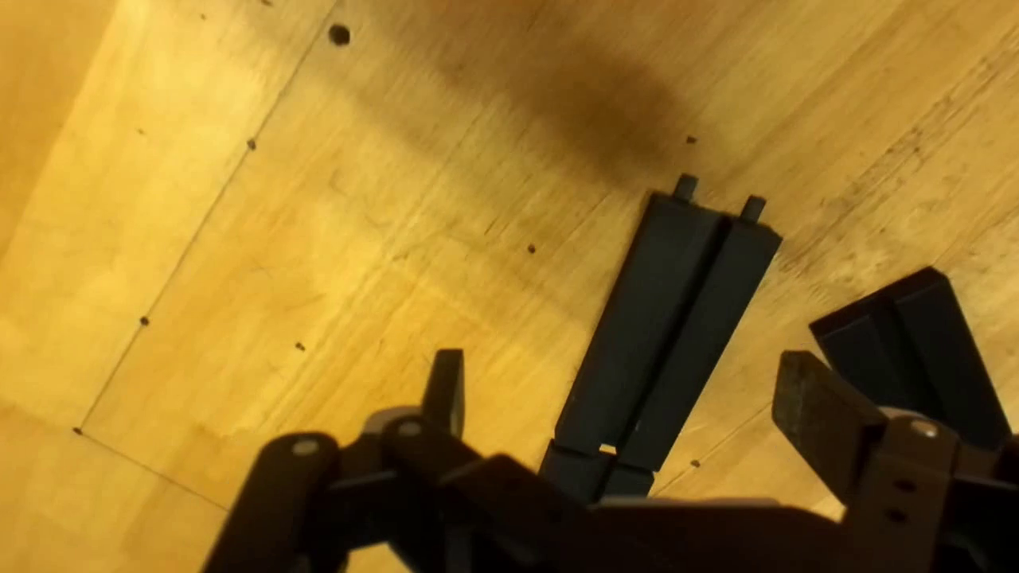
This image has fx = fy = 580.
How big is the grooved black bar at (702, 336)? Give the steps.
Actual span ≈ 15.2 cm
Opposite edges: (636, 466), (759, 225)
Apparent span = √((759 − 636)² + (466 − 225)²) = 271 px
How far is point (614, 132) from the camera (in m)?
0.274
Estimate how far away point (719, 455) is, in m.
0.349
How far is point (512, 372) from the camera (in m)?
0.332
